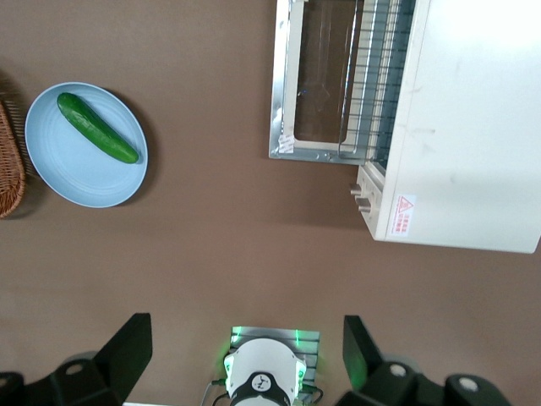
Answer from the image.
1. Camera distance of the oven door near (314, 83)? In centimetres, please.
54.9 centimetres.
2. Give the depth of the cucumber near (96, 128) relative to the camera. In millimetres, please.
556 millimetres.
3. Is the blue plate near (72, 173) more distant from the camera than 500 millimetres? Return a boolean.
True
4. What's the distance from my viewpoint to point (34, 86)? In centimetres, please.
57.4 centimetres.
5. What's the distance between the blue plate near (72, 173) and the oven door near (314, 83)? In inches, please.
19.0 inches.
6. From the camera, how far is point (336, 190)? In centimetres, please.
60.9 centimetres.
